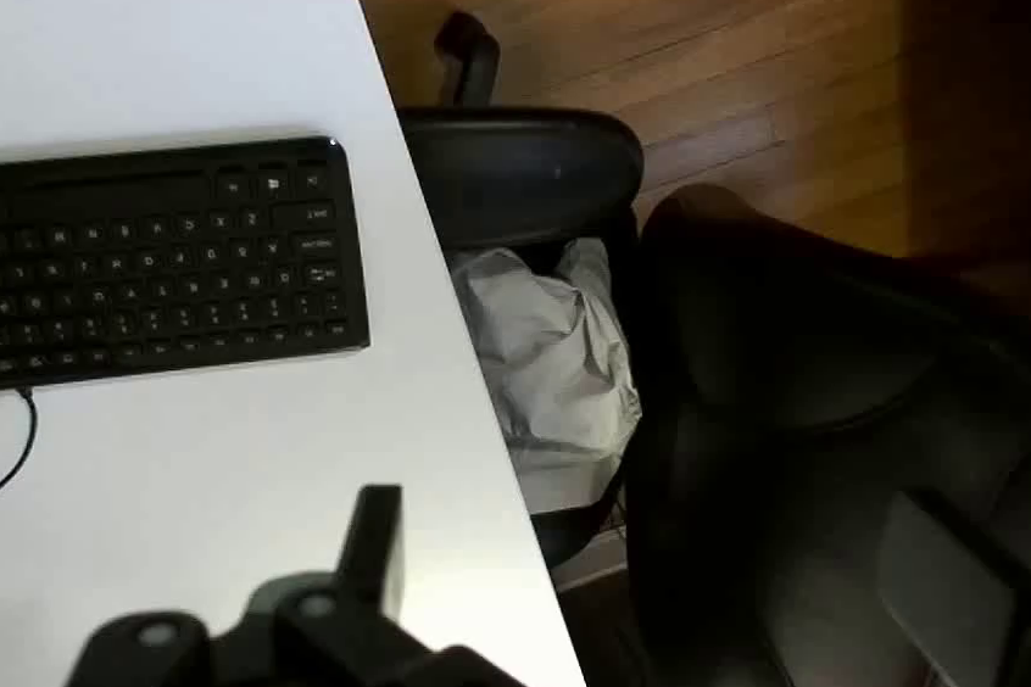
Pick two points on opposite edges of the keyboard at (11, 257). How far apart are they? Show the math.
True size ≈ 13.6 cm
Edges: (1, 165), (26, 385)
Size in pixels = √((26 − 1)² + (385 − 165)²) = 221 px
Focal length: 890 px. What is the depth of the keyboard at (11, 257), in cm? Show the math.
Distance from the camera = focal length × true size ÷ size in pixels = 890 × 13.6 ÷ 221 = 54.8 cm
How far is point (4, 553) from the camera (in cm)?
65.0
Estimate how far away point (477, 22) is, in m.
1.162
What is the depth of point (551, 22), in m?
1.234
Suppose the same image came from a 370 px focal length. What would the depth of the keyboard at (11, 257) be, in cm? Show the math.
Distance from the camera = focal length × true size ÷ size in pixels = 370 × 13.6 ÷ 221 = 22.8 cm
